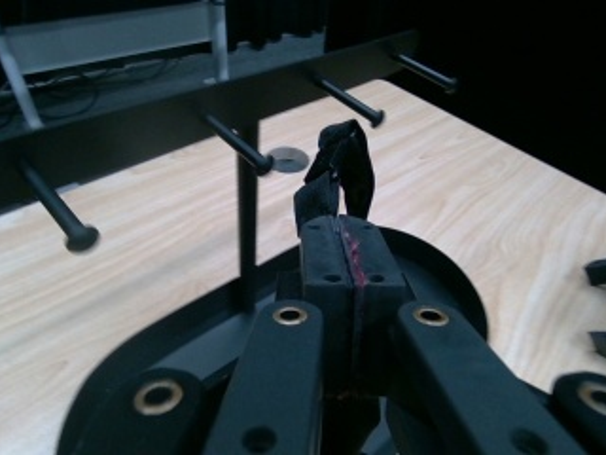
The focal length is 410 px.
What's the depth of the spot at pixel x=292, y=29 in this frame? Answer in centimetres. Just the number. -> 231.8
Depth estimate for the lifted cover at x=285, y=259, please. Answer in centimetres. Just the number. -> Not visible.
